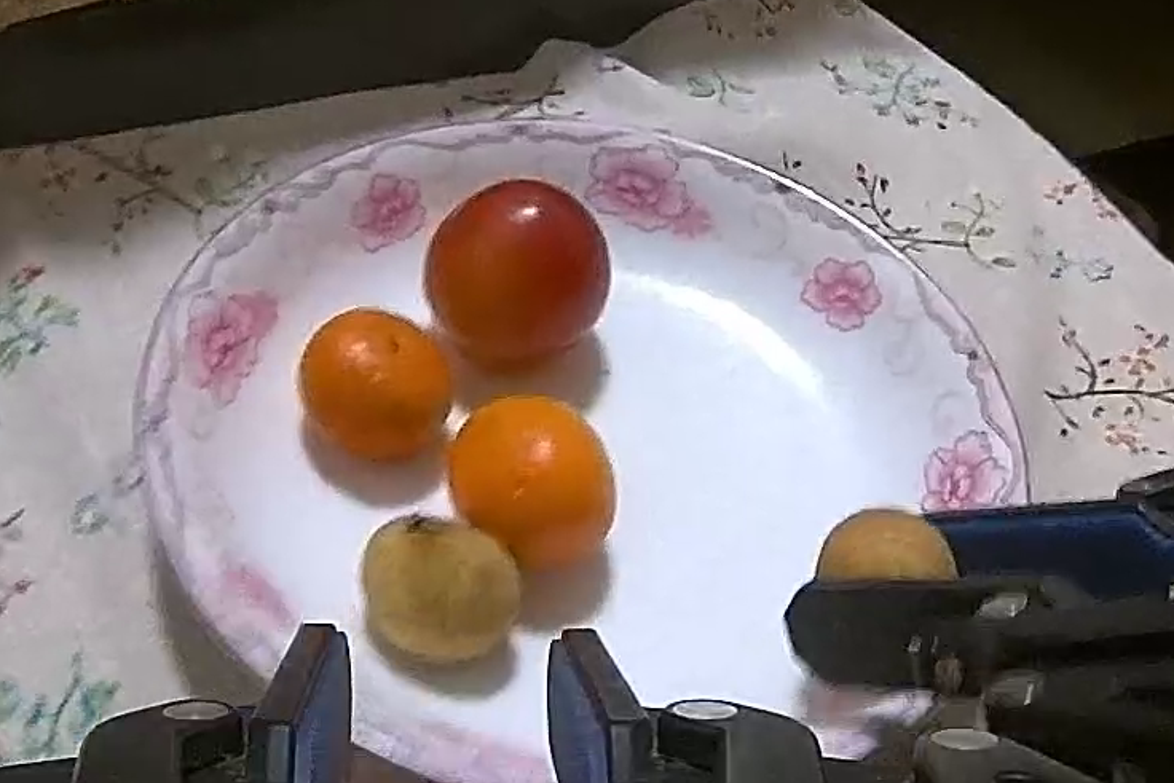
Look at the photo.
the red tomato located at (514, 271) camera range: 10.0 inches
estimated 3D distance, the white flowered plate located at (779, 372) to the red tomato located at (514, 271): 2.8 inches
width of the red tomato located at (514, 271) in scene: 1.6 inches
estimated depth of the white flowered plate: 10.9 inches
